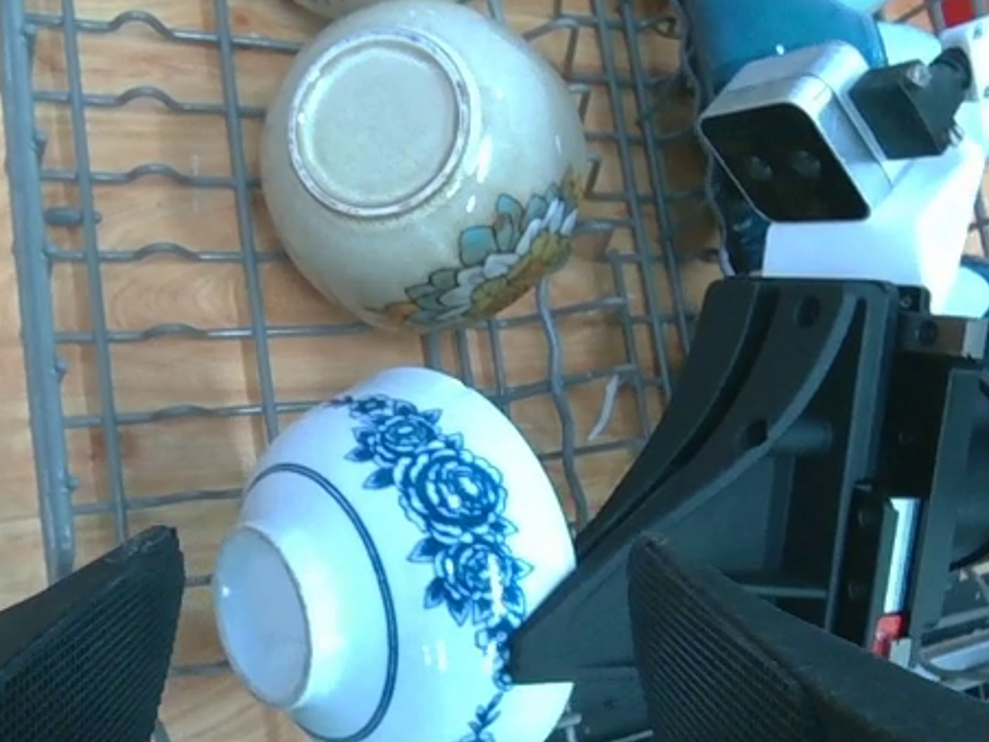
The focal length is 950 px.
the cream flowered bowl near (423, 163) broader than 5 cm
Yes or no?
yes
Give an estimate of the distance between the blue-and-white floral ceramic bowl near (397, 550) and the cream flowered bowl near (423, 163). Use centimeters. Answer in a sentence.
I get 12.4 cm.
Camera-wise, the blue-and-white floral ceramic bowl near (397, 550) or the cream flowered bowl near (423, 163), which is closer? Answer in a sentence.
Pretty sure it's the blue-and-white floral ceramic bowl.
